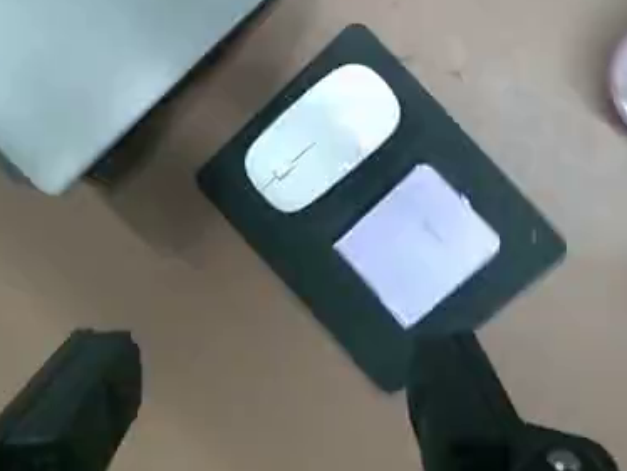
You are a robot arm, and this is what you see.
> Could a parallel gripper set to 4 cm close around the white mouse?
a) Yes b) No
b)
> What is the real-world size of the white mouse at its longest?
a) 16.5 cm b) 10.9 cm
b)
